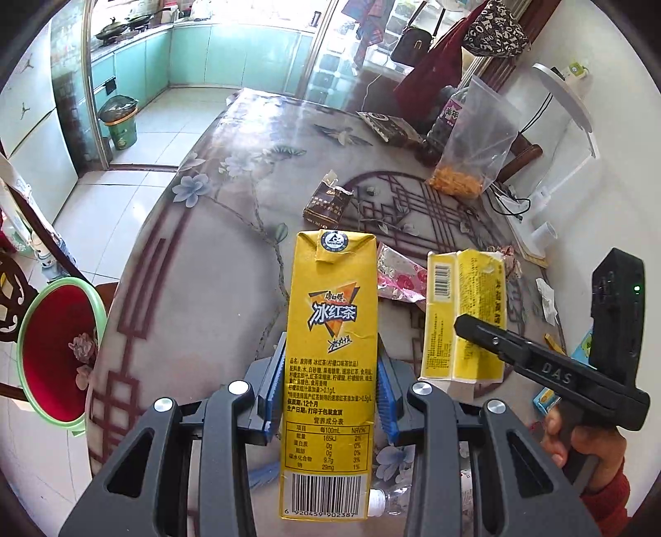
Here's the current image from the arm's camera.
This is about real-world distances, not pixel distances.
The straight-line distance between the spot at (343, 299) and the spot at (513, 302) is 47.6 centimetres.
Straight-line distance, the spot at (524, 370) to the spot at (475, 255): 11.0 centimetres.
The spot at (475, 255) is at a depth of 19.0 centimetres.
